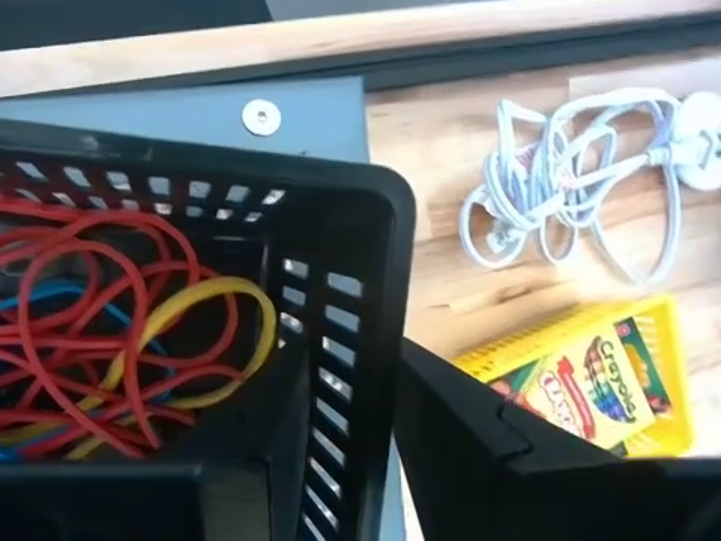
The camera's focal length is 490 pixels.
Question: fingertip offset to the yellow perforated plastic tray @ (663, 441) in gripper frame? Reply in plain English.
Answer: 23.1cm to the right, 16.2cm down and 17.3cm forward, relative to the hand.

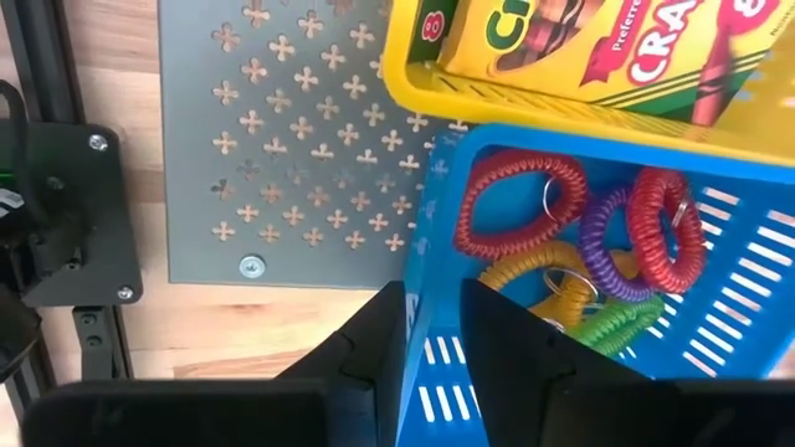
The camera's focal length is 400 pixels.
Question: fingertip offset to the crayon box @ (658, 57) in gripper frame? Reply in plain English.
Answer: 6.8cm to the right, 6.3cm up and 3.5cm forward, relative to the hand.

